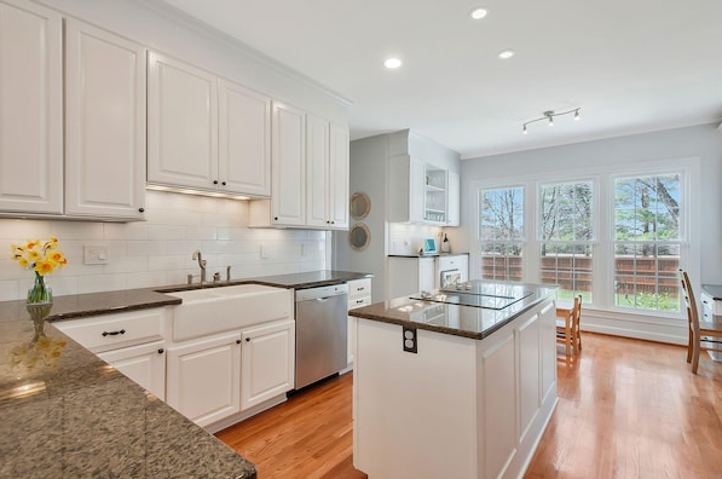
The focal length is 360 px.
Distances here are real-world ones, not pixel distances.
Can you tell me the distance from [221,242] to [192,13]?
1622mm

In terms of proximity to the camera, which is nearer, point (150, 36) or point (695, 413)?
point (150, 36)

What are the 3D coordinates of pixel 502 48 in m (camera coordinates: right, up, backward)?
(1.06, 1.43, -2.69)

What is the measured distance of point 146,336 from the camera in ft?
6.50

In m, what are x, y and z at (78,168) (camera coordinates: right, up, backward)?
(-1.54, 0.39, -1.97)

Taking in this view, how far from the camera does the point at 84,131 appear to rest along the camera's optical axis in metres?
1.98

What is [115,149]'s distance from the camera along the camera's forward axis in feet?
6.88

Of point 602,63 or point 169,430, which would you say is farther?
point 602,63

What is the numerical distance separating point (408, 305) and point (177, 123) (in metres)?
1.88

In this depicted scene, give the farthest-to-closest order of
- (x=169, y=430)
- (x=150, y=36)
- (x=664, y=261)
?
(x=664, y=261), (x=150, y=36), (x=169, y=430)

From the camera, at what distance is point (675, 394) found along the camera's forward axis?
9.68ft

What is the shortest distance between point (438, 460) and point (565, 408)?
1.74 m

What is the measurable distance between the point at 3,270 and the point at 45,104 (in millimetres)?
937

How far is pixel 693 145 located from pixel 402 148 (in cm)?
343

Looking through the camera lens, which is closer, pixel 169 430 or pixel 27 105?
pixel 169 430

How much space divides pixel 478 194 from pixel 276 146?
3904 mm

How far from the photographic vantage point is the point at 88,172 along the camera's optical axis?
2.01 metres

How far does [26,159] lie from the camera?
71.1 inches

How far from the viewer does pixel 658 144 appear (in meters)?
4.46

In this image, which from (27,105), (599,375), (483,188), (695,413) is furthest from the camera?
(483,188)

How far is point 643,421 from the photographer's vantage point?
8.33ft

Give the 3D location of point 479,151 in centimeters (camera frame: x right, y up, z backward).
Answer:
(189, 140, -574)

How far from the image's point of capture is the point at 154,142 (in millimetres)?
2253
